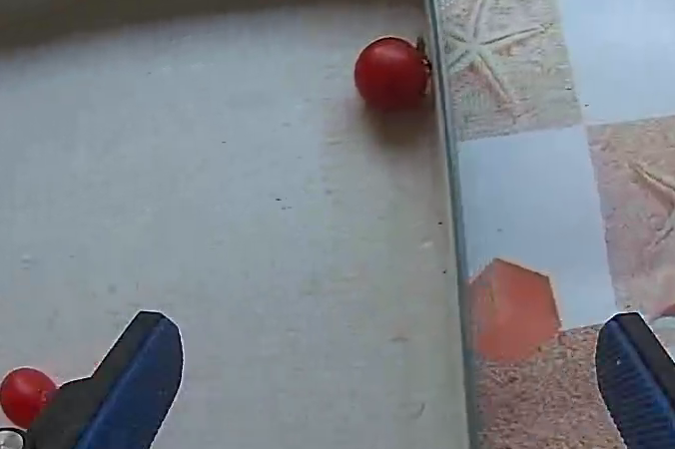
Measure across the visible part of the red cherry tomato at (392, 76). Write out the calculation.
Actual span: about 2.2 cm
Edge pixels: (392, 37), (392, 110)
Apparent span = 110 - 37 = 73 px
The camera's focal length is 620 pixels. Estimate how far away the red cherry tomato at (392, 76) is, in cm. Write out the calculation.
Depth = focal length * actual span / apparent span = 620 * 2.2 / 73 = 18.7 cm
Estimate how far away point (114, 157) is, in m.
0.199
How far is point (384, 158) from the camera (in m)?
0.195
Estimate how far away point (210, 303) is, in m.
0.184
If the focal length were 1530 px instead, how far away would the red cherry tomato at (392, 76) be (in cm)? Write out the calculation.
Depth = focal length * actual span / apparent span = 1530 * 2.2 / 73 = 46.1 cm
